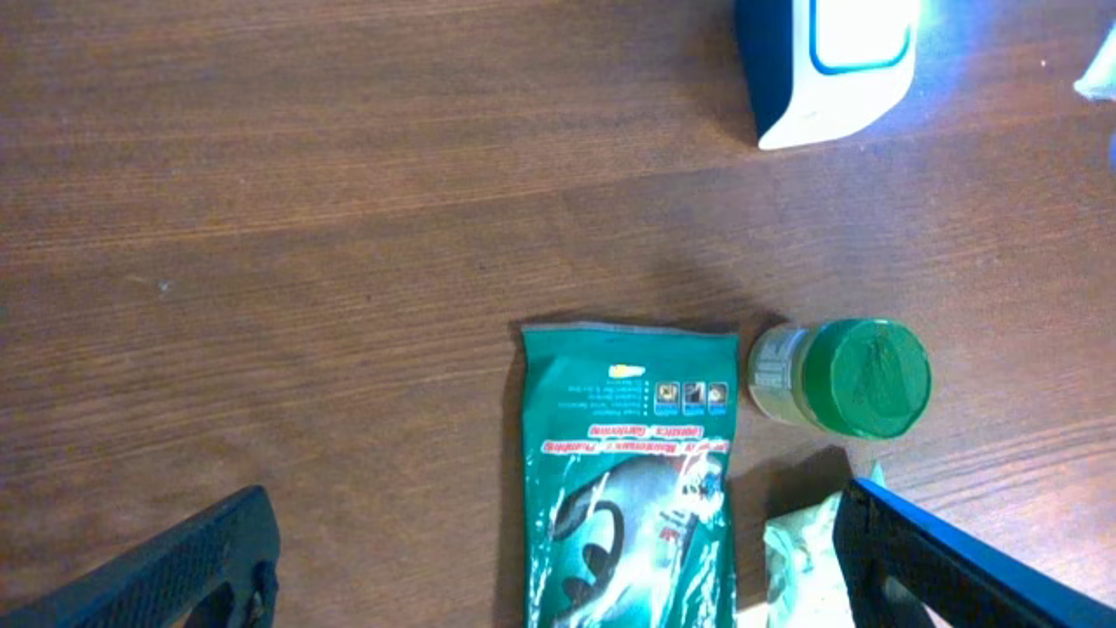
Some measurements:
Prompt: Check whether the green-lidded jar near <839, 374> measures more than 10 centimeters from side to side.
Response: no

